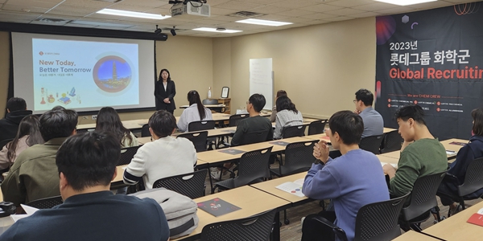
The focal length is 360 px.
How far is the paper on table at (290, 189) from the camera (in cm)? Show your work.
Opposite edges: (275, 187), (302, 184)
True size ≈ 19.6 cm
Apparent size = √((302 − 275)² + (187 − 184)²) = 27 px
Depth = focal length × true size / apparent size = 360 × 19.6 / 27 = 261.3 cm
